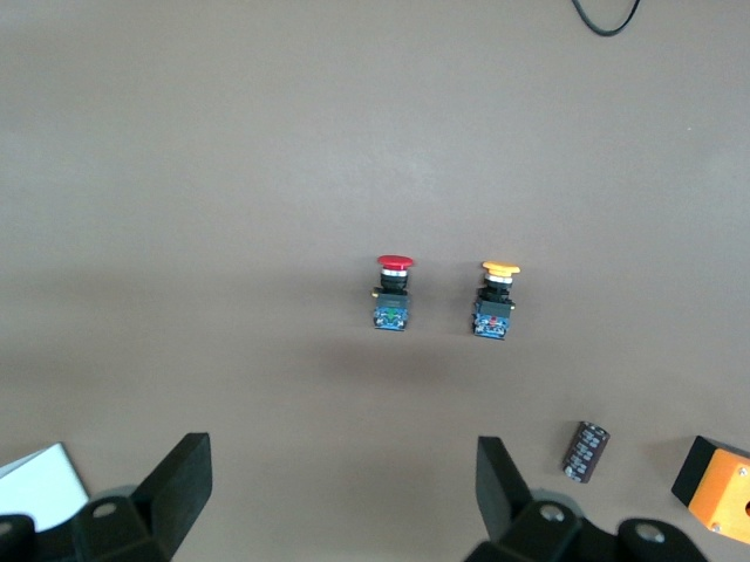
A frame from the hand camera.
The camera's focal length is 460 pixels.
Find the dark cylinder and give the pixel.
=> column 586, row 452
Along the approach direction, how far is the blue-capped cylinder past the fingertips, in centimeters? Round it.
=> no blue-capped cylinder visible
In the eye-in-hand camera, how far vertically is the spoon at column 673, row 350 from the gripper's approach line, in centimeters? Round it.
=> not in the image
